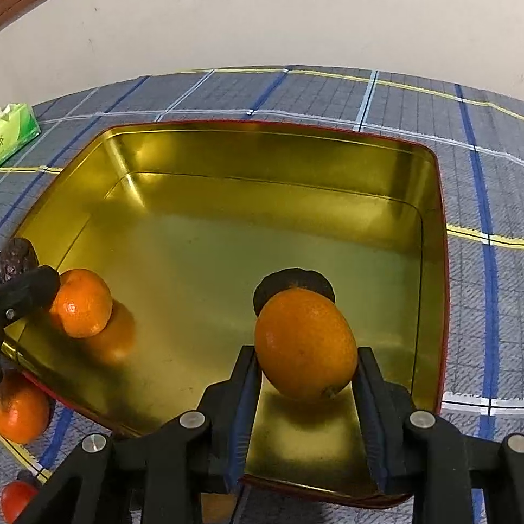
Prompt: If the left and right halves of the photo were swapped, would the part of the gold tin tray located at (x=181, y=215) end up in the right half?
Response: yes

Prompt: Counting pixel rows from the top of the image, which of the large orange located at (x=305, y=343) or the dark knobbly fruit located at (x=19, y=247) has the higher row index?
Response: the large orange

